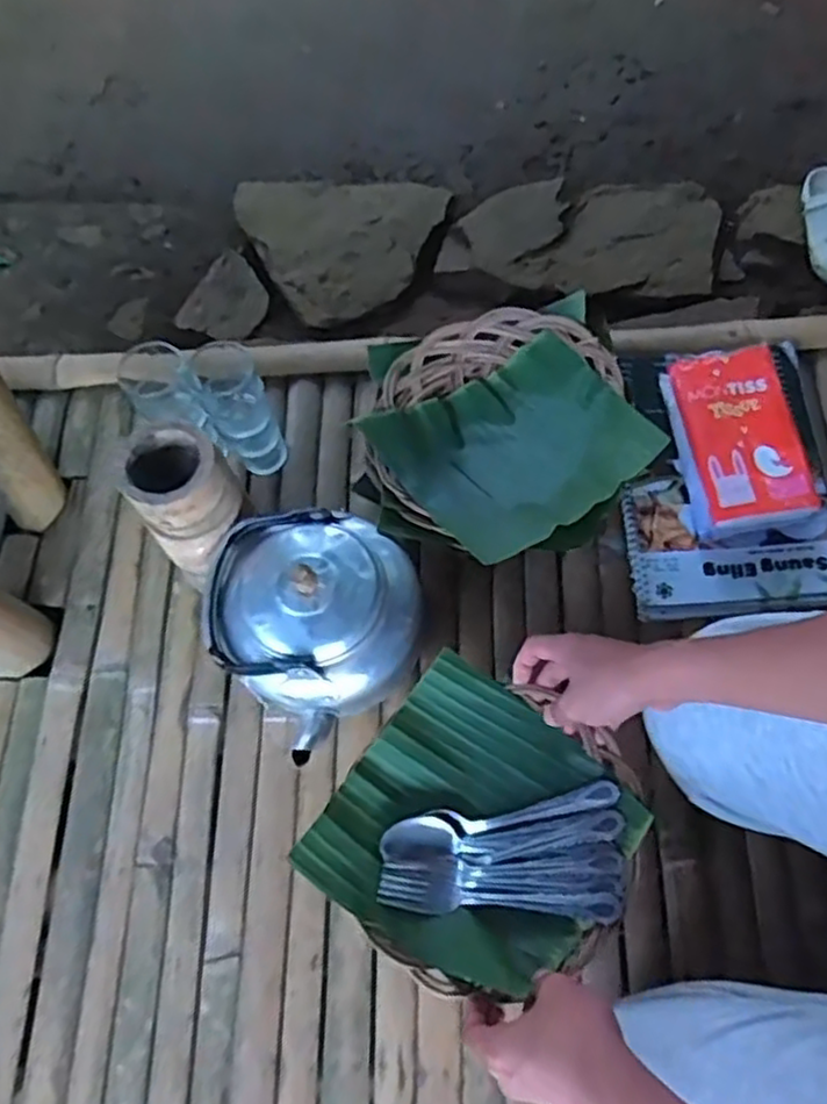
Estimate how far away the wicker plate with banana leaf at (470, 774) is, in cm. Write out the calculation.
Edge pixels: (356, 762), (595, 948)
Actual size ≈ 24.4 cm
Apparent size = sqrt((595 - 356)^2 + (948 - 762)^2) = 303 px
Focal length ≈ 800 px
Depth = focal length * actual size / apparent size = 800 * 24.4 / 303 = 64.4 cm
